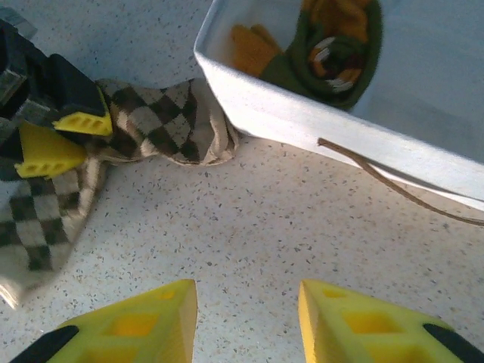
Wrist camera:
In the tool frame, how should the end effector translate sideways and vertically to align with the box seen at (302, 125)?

3.3 cm right, 2.6 cm up

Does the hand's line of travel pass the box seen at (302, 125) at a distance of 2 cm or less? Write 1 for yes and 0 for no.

0

